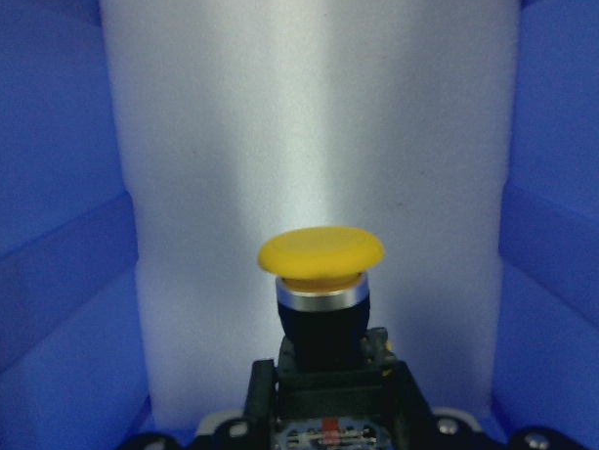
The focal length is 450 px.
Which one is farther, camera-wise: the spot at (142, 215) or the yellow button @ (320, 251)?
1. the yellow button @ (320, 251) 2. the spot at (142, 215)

2

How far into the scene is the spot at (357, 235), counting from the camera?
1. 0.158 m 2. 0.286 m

1

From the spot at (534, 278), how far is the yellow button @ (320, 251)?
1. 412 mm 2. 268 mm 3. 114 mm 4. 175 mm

3

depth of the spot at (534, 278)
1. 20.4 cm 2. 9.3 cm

1

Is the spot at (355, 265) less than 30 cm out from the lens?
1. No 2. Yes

2

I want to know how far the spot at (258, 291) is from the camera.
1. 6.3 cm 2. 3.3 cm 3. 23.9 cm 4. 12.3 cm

3

